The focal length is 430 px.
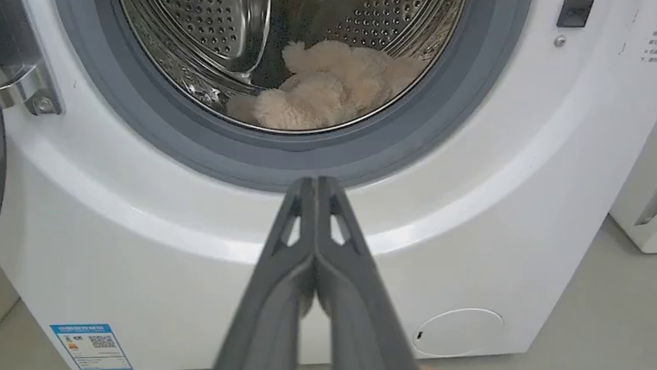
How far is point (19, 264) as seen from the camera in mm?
412

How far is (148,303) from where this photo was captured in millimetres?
460

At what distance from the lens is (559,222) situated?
0.421 m

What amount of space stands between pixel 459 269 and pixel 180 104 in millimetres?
334

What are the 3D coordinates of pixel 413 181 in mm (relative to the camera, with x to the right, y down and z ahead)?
(79, -3, 402)

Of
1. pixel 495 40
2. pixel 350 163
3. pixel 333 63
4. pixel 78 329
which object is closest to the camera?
pixel 495 40

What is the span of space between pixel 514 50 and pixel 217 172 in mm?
269

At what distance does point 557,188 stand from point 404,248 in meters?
0.154

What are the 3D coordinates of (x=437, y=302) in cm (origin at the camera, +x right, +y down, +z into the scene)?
(12.4, 13.5, 49.4)

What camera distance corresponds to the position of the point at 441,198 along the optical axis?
0.417m

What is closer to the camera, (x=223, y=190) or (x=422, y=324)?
(x=223, y=190)

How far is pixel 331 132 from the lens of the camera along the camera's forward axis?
1.490 feet

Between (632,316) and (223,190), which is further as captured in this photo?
(632,316)

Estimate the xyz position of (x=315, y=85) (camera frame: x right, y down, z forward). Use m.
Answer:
(-0.017, -0.123, 0.519)

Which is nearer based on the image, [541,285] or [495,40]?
[495,40]

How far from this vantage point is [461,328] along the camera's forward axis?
1.747 feet

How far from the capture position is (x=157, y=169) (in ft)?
1.234

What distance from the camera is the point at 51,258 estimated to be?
1.338ft

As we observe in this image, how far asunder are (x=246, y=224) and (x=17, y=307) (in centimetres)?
49.5

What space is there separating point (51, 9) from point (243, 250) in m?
0.263

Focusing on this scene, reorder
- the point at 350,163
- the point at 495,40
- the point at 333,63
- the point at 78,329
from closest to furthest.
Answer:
the point at 495,40, the point at 350,163, the point at 78,329, the point at 333,63

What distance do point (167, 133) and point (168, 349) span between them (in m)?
0.303

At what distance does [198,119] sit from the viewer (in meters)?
0.416
